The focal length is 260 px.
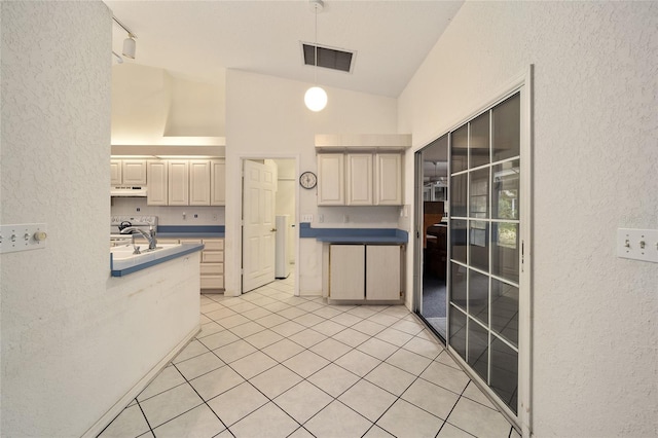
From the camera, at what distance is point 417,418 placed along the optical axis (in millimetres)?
1556

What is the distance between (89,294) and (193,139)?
3562 mm

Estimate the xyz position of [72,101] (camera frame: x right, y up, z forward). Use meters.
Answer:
(-1.28, 0.59, 1.31)

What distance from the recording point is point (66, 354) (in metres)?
1.28

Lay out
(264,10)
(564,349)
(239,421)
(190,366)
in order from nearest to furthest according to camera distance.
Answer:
(564,349) < (239,421) < (190,366) < (264,10)

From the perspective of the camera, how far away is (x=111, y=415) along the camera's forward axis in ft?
5.01

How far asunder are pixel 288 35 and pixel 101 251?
2.74 m

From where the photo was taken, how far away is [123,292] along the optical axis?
65.5 inches

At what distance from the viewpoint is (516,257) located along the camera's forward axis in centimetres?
152

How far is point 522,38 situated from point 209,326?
347 centimetres

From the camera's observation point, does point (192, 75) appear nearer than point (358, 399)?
No

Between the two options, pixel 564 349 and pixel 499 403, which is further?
pixel 499 403

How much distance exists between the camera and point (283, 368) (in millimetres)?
2055

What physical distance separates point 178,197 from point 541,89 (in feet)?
15.1

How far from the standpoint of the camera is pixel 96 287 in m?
1.45

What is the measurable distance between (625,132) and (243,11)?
3.04 meters

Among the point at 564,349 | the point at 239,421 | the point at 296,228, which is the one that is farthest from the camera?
the point at 296,228

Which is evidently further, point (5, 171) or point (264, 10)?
point (264, 10)

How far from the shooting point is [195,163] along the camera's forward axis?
4238mm

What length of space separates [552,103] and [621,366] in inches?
44.8

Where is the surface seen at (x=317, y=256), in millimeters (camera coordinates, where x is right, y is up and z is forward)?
(-178, -566, 3949)

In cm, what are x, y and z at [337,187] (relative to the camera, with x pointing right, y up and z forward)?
(12, 44, 369)

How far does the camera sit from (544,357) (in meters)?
1.31
